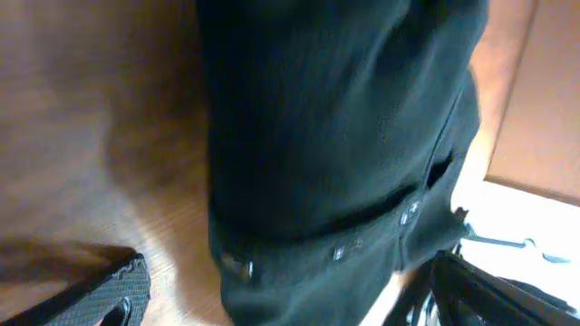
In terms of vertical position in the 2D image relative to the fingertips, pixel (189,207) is further up.
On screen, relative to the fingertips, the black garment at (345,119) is higher.
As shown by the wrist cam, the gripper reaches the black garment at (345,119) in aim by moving up.
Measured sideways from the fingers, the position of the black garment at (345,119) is 1.7 centimetres right.
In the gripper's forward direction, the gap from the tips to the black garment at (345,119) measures 1.5 centimetres.
